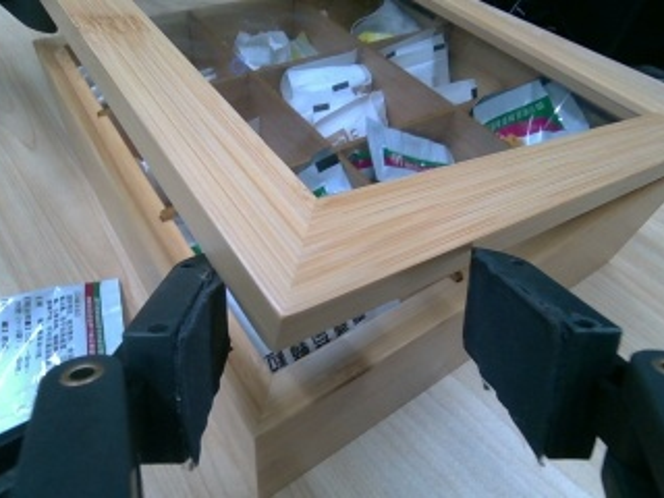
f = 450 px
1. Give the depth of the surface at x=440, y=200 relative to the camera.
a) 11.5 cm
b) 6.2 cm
a)
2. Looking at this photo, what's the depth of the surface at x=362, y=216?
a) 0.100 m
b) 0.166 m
a)
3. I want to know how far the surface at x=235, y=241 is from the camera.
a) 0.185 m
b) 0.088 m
b)
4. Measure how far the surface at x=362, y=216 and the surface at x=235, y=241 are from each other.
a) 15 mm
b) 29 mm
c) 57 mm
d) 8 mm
b)
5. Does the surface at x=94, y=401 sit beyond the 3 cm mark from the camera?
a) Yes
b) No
a)
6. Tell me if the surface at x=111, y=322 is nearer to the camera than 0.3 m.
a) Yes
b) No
a)
